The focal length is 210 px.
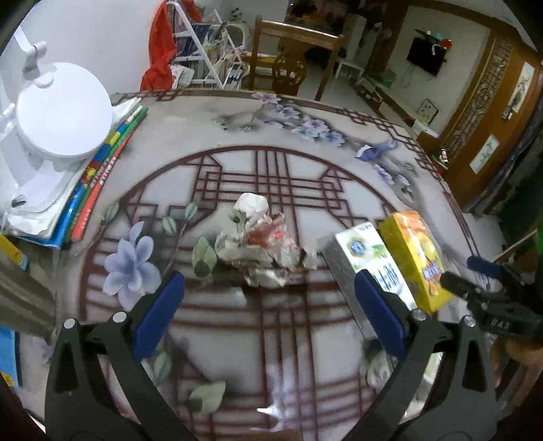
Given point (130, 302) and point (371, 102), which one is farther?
point (371, 102)

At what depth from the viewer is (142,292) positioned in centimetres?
16.1

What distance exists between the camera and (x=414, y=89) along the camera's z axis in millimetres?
2153

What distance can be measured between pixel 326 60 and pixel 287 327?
5.136 m

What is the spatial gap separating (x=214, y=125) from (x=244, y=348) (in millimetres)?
334

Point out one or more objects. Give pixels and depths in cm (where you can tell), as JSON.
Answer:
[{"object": "yellow tea carton", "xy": [419, 258], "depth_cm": 19.2}, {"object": "table", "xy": [282, 346], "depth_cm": 15.8}, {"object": "crumpled paper wad", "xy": [260, 243], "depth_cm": 16.4}, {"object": "wooden chair", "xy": [288, 61], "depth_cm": 80.1}, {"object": "white lamp", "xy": [63, 109]}, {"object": "white milk carton", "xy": [372, 258], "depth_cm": 18.1}]

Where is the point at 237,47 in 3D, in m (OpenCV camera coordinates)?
(-0.260, -1.335, 1.284)

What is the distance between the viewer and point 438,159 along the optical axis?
169.4cm

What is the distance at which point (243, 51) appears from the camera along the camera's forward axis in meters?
1.314

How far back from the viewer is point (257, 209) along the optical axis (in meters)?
0.175

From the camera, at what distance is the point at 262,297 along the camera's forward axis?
183 mm

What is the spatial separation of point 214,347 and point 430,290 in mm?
226

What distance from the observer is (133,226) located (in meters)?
0.198

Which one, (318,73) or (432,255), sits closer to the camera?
(432,255)

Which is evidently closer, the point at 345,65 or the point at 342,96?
the point at 342,96

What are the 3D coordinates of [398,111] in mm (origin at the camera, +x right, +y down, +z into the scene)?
(1740, -1366, 2183)

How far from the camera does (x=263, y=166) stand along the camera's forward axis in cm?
28.9

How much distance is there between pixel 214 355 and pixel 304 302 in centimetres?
9.8
